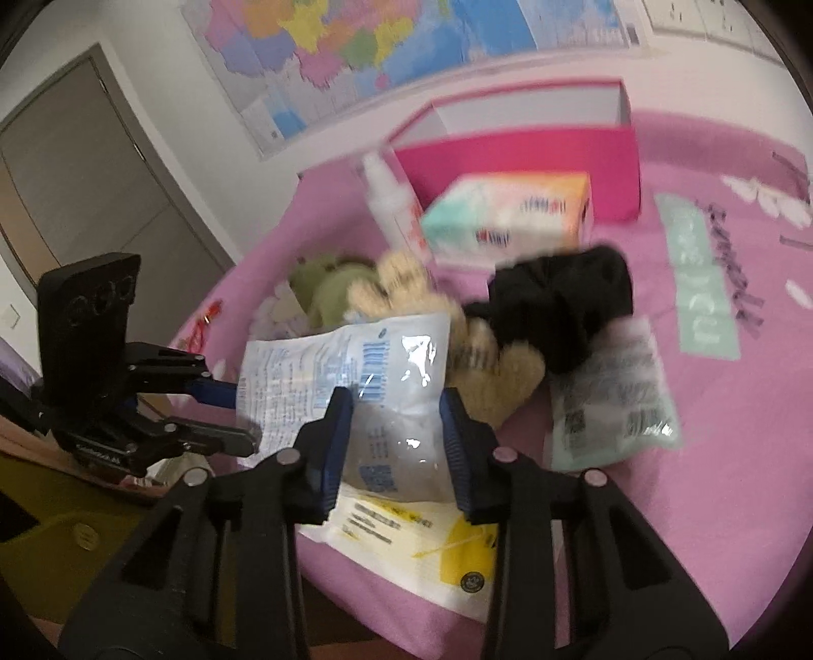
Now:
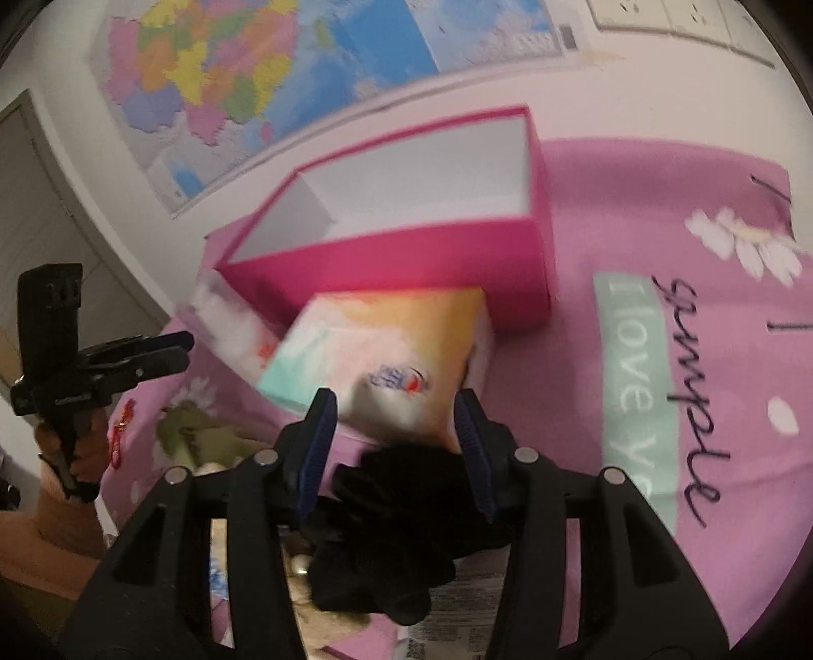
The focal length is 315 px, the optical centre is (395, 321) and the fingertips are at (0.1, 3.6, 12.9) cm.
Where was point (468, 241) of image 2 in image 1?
[580, 144]
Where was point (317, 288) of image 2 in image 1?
[462, 171]
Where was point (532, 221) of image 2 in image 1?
[630, 132]
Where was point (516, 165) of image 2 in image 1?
[612, 112]
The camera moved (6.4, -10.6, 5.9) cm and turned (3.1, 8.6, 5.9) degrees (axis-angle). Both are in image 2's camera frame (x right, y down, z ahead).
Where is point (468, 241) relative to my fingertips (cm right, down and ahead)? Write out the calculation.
In image 1: (580, 144)
Lens distortion: too large to triangulate
Depth by eye ≈ 14.7 cm
Right of the camera ≈ 3.5 cm
Down from the camera ≈ -3.9 cm
From the fingertips = (right, down, depth) − fingertips = (3.5, -3.9, 14.7) − (0.1, 3.6, 12.9) = (3.4, -7.5, 1.8) cm
Between the fingers? no
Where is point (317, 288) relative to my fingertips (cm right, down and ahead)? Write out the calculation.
In image 1: (462, 171)
Lens distortion: too large to triangulate
Depth by eye ≈ 22.8 cm
Right of the camera ≈ -5.8 cm
Down from the camera ≈ -2.4 cm
From the fingertips = (right, down, depth) − fingertips = (-5.8, -2.4, 22.8) − (0.1, 3.6, 12.9) = (-5.9, -6.0, 9.9) cm
Between the fingers? no
